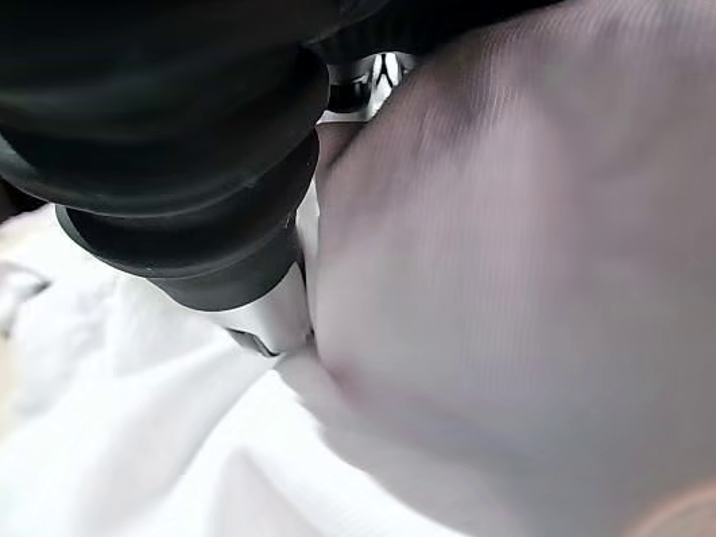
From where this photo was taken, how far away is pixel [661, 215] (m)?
0.081 m
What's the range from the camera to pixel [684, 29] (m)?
0.071 m
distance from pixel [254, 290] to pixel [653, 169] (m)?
0.077 m
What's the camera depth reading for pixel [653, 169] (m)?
0.079 m
